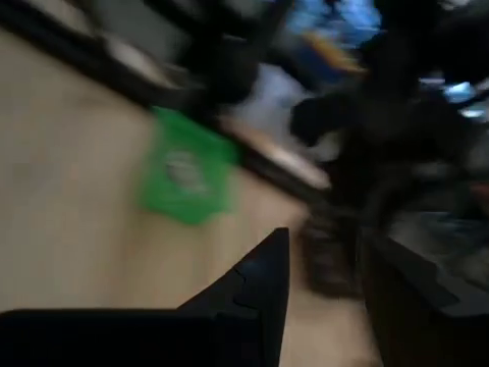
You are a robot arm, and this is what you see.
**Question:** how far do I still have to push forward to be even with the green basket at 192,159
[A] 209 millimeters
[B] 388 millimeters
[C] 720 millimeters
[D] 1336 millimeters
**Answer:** [B]

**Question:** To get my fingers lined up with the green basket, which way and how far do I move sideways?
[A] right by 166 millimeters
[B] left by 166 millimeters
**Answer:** [B]

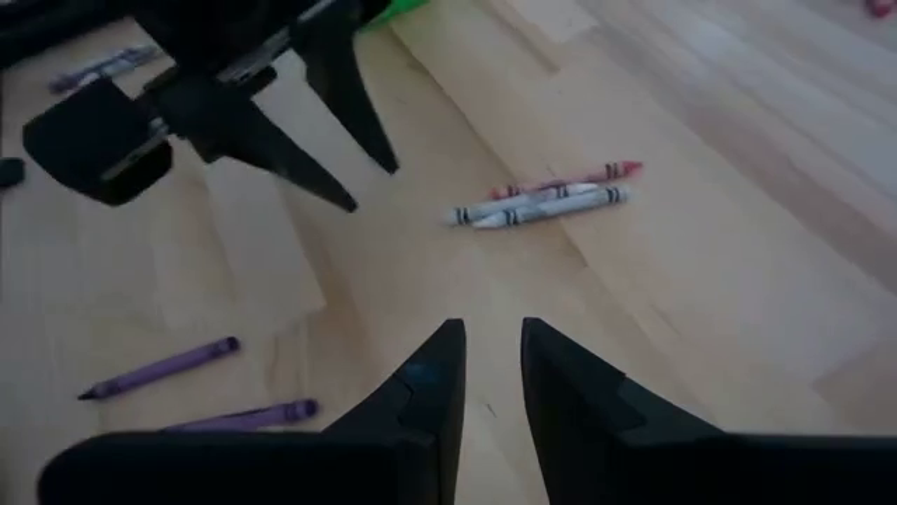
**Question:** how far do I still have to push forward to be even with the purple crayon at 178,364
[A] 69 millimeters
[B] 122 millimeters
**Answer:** [B]

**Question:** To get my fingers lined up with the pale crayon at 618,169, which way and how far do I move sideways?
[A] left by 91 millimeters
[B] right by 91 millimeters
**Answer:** [B]

